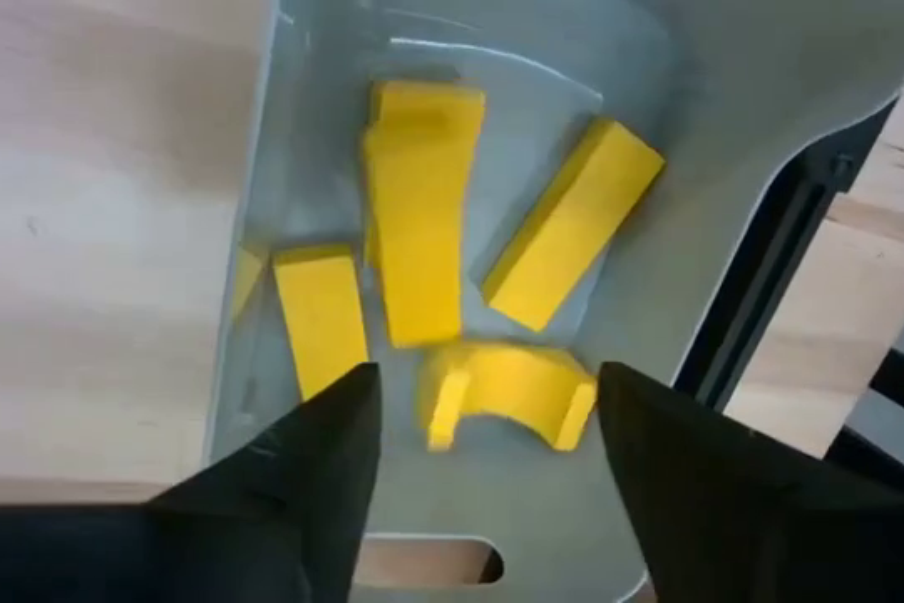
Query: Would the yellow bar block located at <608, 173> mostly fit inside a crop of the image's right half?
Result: yes
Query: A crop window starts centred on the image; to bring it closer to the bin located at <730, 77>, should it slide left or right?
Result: right
